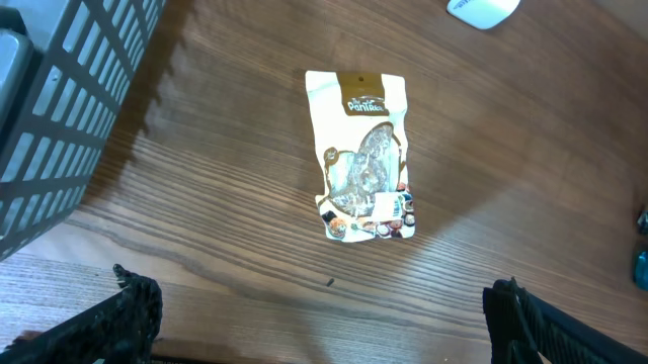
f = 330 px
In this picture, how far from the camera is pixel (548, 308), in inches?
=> About 2.9 in.
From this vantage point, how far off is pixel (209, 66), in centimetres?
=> Roughly 39.0 cm from the viewpoint.
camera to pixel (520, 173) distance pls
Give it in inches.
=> About 21.9 in.
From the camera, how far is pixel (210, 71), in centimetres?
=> 39.0 cm from the camera.
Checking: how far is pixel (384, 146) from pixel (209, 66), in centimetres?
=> Best guess: 24.0 cm.
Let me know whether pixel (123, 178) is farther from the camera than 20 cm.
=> yep
